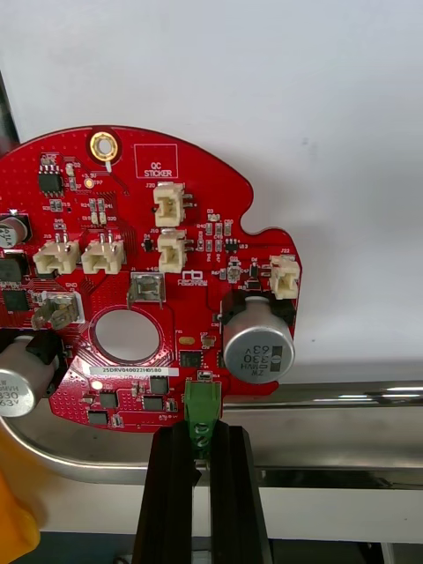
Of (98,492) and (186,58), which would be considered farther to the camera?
(98,492)

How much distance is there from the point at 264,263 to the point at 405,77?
0.062 metres

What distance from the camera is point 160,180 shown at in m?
0.090

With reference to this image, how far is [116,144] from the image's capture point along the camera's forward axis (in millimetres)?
86

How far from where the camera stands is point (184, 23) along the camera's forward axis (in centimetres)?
9.0

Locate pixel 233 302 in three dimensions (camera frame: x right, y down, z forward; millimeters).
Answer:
(8, 8, 95)

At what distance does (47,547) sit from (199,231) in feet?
0.780

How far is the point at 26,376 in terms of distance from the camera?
9.3cm

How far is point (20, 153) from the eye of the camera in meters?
0.087

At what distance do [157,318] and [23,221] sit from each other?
4.7 centimetres

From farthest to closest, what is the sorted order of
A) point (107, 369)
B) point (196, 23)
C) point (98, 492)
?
1. point (98, 492)
2. point (107, 369)
3. point (196, 23)

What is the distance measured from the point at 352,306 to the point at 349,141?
0.183ft

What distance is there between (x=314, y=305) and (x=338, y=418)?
4.3 centimetres

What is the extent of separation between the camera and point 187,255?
3.85 inches

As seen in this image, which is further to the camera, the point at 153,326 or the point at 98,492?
the point at 98,492

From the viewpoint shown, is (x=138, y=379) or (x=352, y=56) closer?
(x=352, y=56)

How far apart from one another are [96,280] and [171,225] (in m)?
0.029

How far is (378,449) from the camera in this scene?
0.386ft

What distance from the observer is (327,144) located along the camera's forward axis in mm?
101

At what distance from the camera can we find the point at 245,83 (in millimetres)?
95

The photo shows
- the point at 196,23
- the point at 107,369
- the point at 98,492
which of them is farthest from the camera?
the point at 98,492

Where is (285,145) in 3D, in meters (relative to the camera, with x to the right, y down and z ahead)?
(0.024, -0.038, 0.101)

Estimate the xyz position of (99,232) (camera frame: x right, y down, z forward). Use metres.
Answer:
(-0.029, -0.011, 0.095)
